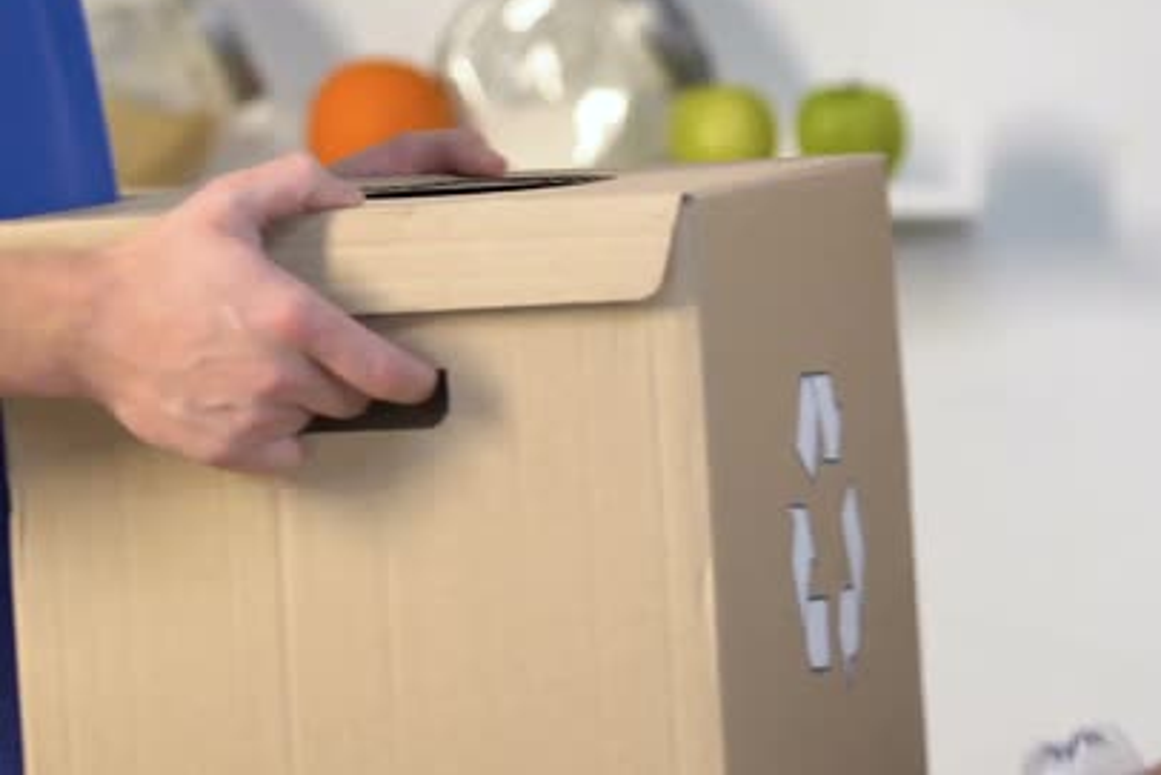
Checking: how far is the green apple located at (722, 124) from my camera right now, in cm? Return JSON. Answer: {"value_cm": 232.8}
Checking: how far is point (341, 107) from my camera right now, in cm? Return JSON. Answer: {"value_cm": 239.0}
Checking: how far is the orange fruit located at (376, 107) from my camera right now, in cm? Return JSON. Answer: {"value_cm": 237.8}
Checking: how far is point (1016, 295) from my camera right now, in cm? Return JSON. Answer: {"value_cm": 248.0}
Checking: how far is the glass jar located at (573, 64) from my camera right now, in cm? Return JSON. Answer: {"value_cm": 241.7}
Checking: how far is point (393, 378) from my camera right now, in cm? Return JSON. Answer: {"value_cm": 129.0}
